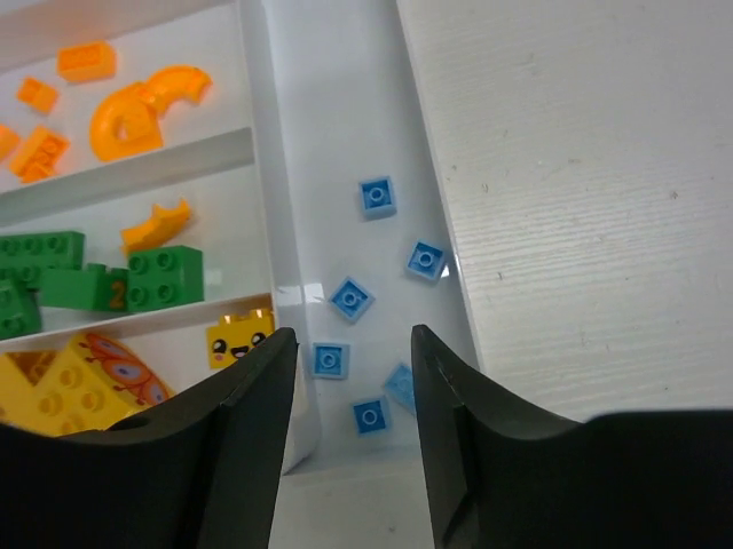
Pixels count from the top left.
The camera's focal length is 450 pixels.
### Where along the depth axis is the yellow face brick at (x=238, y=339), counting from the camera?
About 0.197 metres

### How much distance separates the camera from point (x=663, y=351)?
About 0.198 metres

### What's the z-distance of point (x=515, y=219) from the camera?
About 0.218 metres

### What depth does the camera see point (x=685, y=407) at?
About 0.194 metres

